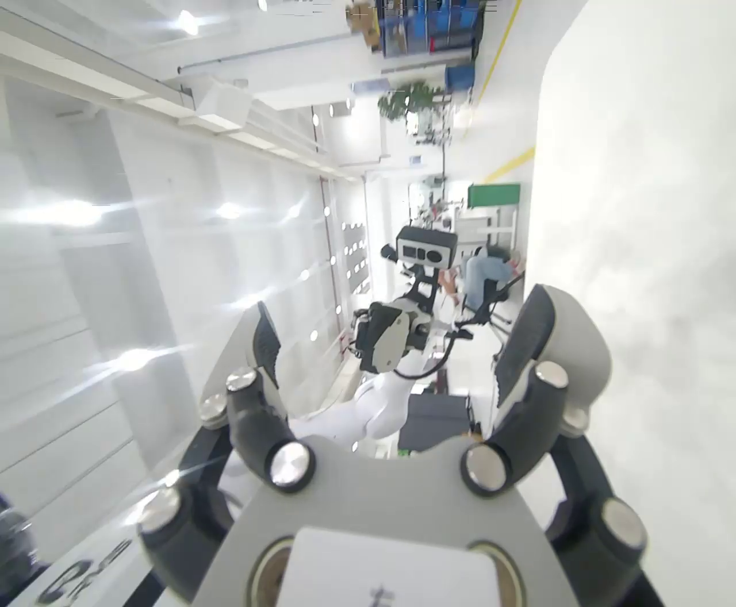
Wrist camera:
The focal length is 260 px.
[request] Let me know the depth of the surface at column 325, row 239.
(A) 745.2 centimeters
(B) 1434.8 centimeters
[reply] (A)
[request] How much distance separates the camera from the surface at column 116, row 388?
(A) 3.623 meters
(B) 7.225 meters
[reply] (A)
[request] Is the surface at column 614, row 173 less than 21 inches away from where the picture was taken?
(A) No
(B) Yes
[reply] (B)
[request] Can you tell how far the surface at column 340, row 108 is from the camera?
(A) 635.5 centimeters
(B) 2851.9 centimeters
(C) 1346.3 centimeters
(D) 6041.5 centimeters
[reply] (A)
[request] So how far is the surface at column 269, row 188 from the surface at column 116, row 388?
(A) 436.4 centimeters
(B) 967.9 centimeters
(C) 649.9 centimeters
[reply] (A)
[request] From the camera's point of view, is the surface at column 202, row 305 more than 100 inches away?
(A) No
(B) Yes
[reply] (B)
